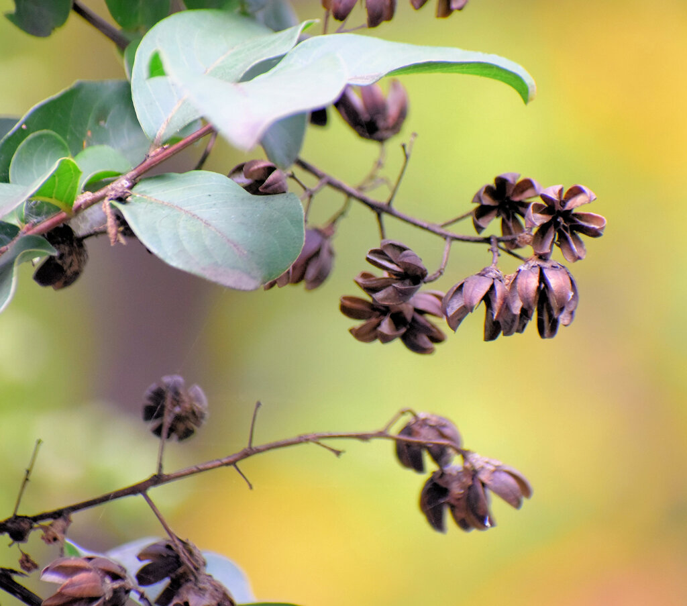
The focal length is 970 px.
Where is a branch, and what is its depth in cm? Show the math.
Location: (390, 209)
Edge pixels: (295, 162), (514, 238)
Span in pixels = √((514 - 295)² + (238 - 162)²) = 232 px
Physical span ≈ 3.9 cm
Depth = focal length × physical span / span in pixels = 970 × 3.9 / 232 = 16.3 cm
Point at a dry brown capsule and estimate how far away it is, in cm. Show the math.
Location: (397, 321)
Edge pixels: (342, 313), (445, 336)
Span in pixels = √((445 - 342)² + (336 - 313)²) = 106 px
Physical span ≈ 1.7 cm
Depth = focal length × physical span / span in pixels = 970 × 1.7 / 106 = 15.6 cm
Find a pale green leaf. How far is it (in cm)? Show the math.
Location: (216, 227)
Edge pixels: (113, 203), (299, 249)
Span in pixels = √((299 - 113)² + (249 - 203)²) = 192 px
Physical span ≈ 2.5 cm
Depth = focal length × physical span / span in pixels = 970 × 2.5 / 192 = 12.6 cm
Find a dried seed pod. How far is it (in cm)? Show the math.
Location: (563, 221)
Edge pixels: (534, 250), (593, 192)
Span in pixels = √((593 - 534)² + (250 - 192)²) = 83 px
Physical span ≈ 1.2 cm
Depth = focal length × physical span / span in pixels = 970 × 1.2 / 83 = 14.0 cm
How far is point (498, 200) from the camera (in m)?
0.156
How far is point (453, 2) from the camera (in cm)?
15.5
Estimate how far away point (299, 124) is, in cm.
16.9
